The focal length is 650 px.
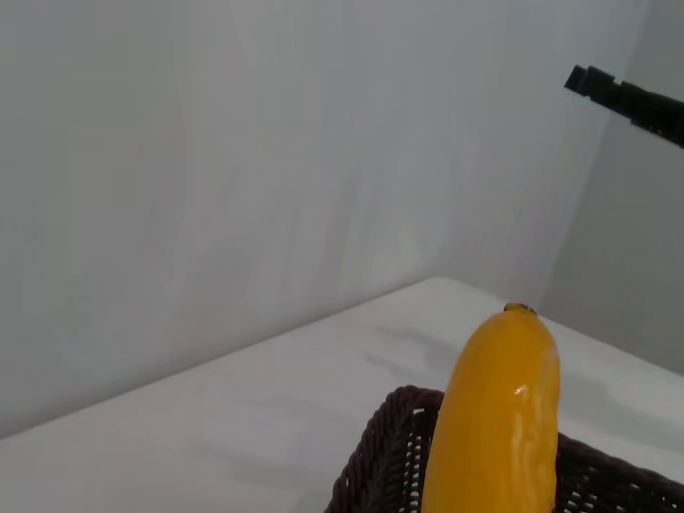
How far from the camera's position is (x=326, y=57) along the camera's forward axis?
0.537 meters

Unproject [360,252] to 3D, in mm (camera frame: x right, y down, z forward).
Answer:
(29, -7, 718)

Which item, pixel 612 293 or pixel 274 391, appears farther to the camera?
pixel 612 293

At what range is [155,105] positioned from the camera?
1.382 feet

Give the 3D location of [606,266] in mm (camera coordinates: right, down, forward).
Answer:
(509, 14, 1230)

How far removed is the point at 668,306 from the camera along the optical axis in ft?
3.865

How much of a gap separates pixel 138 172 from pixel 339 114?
21.3 cm

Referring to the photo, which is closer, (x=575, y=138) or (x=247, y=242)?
(x=247, y=242)

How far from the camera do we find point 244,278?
572 millimetres

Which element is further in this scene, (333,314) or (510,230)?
(510,230)

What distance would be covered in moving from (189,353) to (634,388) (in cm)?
50.3

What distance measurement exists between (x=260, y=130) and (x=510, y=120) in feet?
1.602

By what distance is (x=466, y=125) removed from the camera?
79.1cm

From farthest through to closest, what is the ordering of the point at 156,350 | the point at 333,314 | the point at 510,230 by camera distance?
1. the point at 510,230
2. the point at 333,314
3. the point at 156,350

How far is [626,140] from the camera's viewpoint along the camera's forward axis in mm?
1164

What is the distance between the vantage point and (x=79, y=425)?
0.441 m

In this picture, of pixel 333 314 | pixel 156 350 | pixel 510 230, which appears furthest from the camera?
pixel 510 230

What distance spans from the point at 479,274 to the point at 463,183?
0.237 m

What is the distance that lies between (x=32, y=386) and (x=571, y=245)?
3.487 ft

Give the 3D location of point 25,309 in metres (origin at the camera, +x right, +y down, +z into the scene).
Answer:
(-0.189, 0.031, 0.401)

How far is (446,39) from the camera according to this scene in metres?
0.673

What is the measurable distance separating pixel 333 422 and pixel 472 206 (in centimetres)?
47.7

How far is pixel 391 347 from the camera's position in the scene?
2.187 feet
